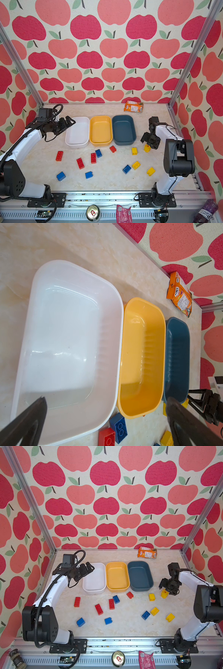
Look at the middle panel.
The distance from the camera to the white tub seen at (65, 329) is 25 centimeters.
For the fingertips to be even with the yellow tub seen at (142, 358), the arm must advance 24 centimeters.
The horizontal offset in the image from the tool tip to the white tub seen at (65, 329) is 8 centimeters to the left.
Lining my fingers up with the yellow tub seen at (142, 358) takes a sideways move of 12 centimeters to the right.
